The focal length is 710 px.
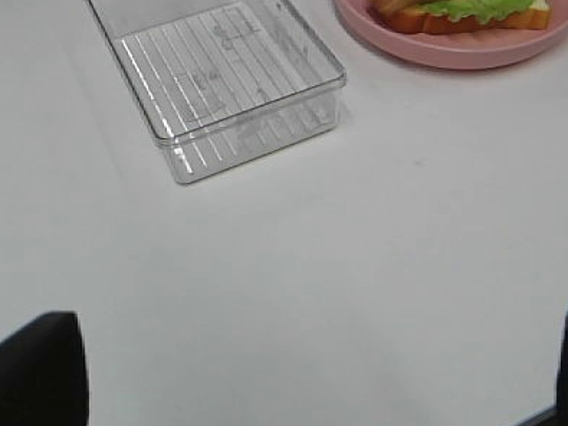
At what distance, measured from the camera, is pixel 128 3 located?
562 millimetres

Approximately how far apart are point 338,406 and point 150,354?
108mm

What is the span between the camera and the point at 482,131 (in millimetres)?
487

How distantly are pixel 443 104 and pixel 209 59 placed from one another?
0.185 meters

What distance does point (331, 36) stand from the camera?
0.563m

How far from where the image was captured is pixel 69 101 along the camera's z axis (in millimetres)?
533

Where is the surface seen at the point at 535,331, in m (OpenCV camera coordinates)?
(0.139, 0.065, 0.391)

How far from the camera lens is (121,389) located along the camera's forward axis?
1.279ft

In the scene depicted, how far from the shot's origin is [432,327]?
1.303ft

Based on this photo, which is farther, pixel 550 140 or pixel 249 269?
pixel 550 140

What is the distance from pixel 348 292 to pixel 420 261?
0.048 m

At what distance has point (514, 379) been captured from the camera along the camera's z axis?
1.232 ft

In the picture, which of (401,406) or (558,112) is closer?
(401,406)

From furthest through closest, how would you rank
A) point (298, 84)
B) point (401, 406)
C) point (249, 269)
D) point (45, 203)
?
point (298, 84) → point (45, 203) → point (249, 269) → point (401, 406)

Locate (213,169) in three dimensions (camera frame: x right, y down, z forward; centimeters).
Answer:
(-4.7, -2.9, 47.6)

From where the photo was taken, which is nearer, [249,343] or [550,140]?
[249,343]

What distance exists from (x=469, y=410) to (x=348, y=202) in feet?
0.493

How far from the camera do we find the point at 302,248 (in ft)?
1.433

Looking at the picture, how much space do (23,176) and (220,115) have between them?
0.139 metres

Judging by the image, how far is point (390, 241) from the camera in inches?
17.15

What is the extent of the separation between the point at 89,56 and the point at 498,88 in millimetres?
316

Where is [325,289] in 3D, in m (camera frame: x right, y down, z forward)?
(0.025, 0.045, 0.418)

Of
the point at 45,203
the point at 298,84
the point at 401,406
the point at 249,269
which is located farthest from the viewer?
the point at 298,84
